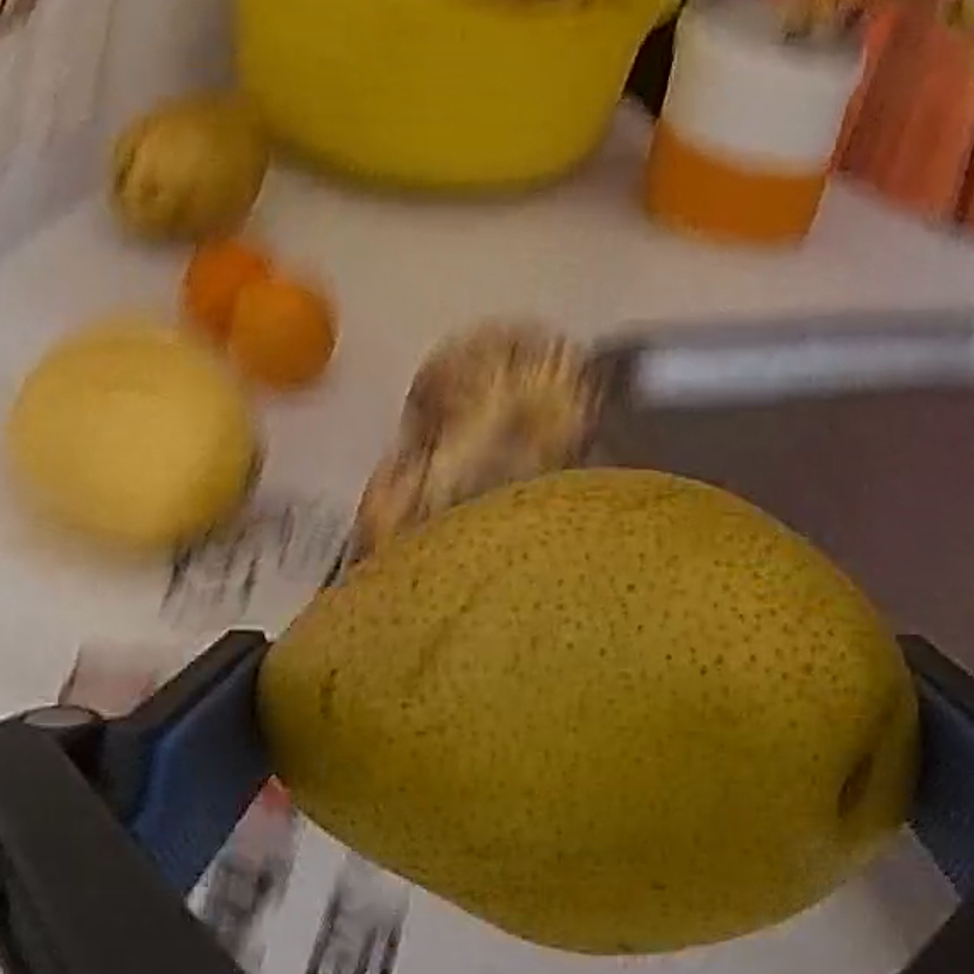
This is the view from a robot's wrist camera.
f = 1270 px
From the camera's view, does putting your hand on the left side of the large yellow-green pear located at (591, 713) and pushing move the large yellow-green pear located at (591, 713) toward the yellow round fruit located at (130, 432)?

No.

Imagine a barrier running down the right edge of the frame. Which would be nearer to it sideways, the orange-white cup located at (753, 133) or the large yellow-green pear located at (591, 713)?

The orange-white cup.

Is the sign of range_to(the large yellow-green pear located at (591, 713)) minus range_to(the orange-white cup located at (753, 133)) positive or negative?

Negative.

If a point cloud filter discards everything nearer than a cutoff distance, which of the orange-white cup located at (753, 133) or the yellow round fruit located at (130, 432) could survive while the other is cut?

The orange-white cup.

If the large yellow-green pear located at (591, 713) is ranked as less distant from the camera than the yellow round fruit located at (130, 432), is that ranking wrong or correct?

Correct.

